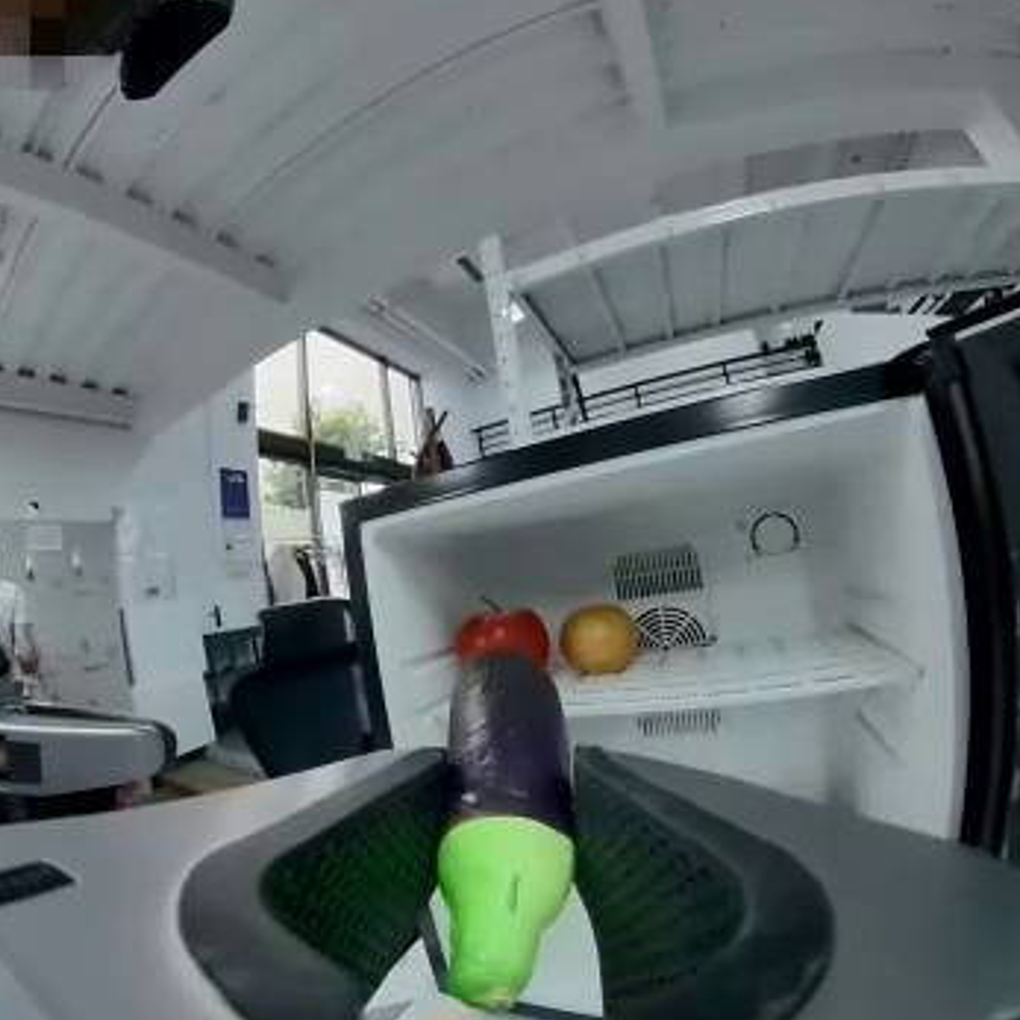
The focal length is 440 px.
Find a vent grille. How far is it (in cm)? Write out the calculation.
Pixel: (642, 574)
Opposite edges: (616, 580), (697, 566)
Span in the image = √((697 − 616)² + (580 − 566)²) = 82 px
Real span ≈ 8.4 cm
Depth = focal length × real span / span in the image = 440 × 8.4 / 82 = 45.1 cm
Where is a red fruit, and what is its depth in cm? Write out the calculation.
Pixel: (518, 630)
Opposite edges: (460, 631), (548, 635)
Span in the image = √((548 − 460)² + (635 − 631)²) = 88 px
Real span ≈ 7.4 cm
Depth = focal length × real span / span in the image = 440 × 7.4 / 88 = 37.0 cm
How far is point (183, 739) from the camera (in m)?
2.39
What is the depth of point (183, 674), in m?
2.53
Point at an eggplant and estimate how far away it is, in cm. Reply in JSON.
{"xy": [504, 856], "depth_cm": 8.6}
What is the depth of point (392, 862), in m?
0.08
